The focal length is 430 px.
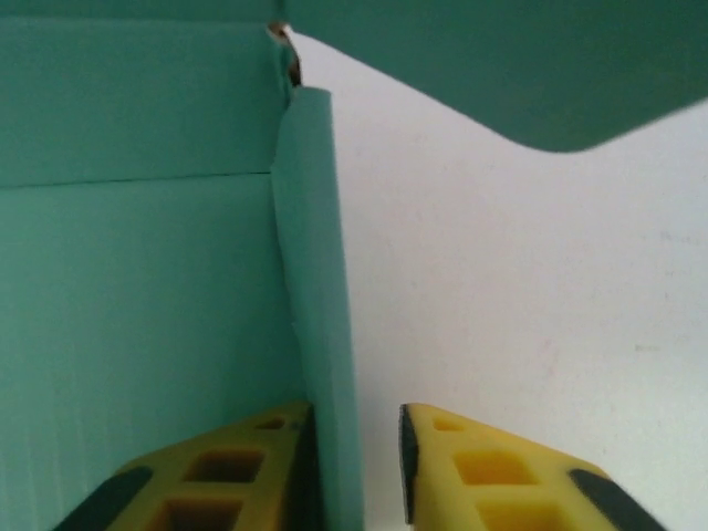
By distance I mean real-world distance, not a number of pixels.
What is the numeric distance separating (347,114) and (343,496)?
7.9cm

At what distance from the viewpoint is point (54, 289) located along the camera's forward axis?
0.281 ft

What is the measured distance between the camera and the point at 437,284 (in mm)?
105

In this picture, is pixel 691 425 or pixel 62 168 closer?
pixel 62 168

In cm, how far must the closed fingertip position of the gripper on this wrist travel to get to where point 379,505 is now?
2.1

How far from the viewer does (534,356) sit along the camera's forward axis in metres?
0.11

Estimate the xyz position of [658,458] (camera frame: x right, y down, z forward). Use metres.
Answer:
(0.083, 0.053, 0.117)

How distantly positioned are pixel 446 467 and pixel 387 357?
37mm

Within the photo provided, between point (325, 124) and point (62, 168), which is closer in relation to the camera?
point (325, 124)

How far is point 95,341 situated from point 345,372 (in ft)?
0.18

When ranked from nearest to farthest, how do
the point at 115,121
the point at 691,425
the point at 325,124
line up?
1. the point at 325,124
2. the point at 115,121
3. the point at 691,425

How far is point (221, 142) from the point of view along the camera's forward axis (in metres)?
0.09

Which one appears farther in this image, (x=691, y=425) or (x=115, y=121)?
(x=691, y=425)

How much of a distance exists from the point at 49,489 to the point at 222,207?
6.6 centimetres

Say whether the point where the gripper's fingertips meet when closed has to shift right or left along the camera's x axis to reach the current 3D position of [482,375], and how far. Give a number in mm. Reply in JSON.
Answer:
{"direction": "right", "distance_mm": 30}

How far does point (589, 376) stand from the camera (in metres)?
0.11

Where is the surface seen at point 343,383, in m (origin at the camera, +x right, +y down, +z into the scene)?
(-0.002, 0.018, 0.065)

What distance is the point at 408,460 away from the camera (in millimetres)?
82

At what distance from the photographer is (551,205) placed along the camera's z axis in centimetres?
11.3

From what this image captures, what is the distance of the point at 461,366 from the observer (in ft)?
0.35

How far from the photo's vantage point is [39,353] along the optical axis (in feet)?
0.28

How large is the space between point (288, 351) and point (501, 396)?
55mm

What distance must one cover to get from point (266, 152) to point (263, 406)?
5.5 centimetres

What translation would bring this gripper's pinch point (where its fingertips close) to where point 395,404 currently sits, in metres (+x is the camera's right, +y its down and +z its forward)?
(0.008, -0.003, 0.008)

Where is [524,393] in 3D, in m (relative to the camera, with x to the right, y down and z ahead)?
(0.043, 0.033, 0.109)

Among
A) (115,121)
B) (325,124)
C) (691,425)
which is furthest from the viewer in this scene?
(691,425)

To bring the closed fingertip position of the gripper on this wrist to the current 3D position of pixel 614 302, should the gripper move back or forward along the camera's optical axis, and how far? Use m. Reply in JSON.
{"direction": "forward", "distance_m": 0.022}
